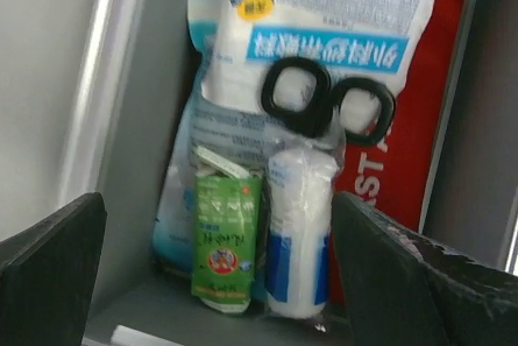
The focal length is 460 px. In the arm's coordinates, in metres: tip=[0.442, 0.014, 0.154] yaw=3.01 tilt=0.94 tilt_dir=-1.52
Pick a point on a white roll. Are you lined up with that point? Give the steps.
White roll: pixel (302, 173)
Spot straight below the gripper: (254, 187)
Offset right in the picture ≈ 0.024 m
Offset up in the picture ≈ 0.007 m
Picture right, in the arm's axes = (cos(yaw), sin(yaw)) = (cos(3.01), sin(3.01)) = (-0.991, 0.131)
Picture up, in the arm's axes = (-sin(yaw), cos(yaw)) = (-0.131, -0.991)
Move = offset right × picture right + offset up × picture up = 0.024 × (-0.991, 0.131) + 0.007 × (-0.131, -0.991) = (-0.025, -0.004) m
Goal = tip + move = (0.442, 0.014) + (-0.025, -0.004) = (0.417, 0.010) m
Length of the move = √((-0.025)² + (-0.004)²) = 0.025 m
Lined up (within 0.02 m)? 0.025 ≥ 0.02, so no
